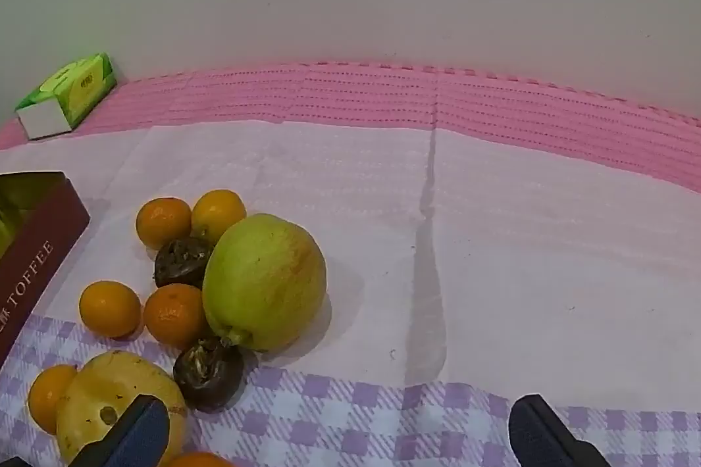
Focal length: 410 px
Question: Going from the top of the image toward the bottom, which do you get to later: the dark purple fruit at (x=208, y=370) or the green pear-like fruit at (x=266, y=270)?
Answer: The dark purple fruit.

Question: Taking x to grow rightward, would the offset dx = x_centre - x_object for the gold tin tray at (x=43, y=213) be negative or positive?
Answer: Positive.

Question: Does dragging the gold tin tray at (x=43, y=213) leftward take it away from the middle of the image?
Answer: Yes.

